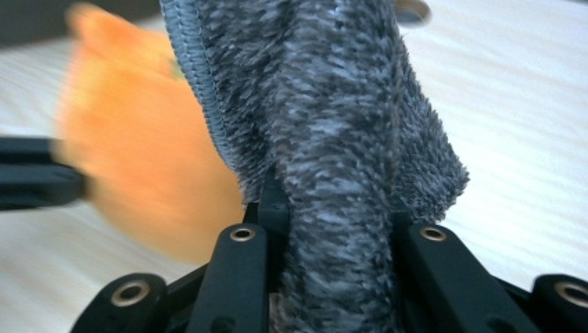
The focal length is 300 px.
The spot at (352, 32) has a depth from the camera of 6.7cm.
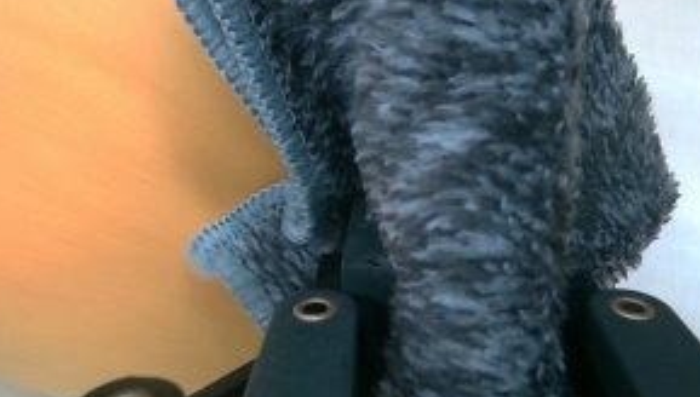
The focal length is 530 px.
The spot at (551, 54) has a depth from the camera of 6.6cm.
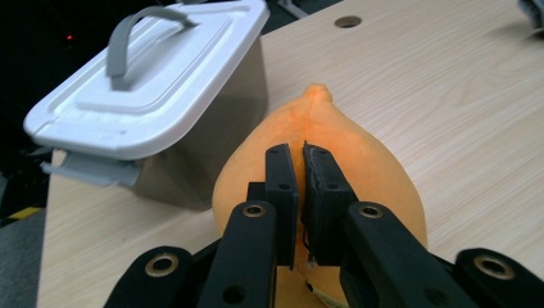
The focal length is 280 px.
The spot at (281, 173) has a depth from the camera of 8.7cm.
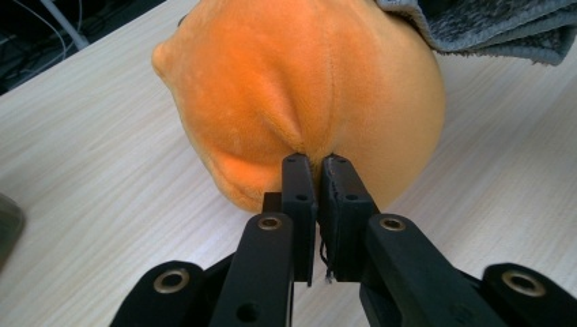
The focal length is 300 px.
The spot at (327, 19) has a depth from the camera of 11.4cm.
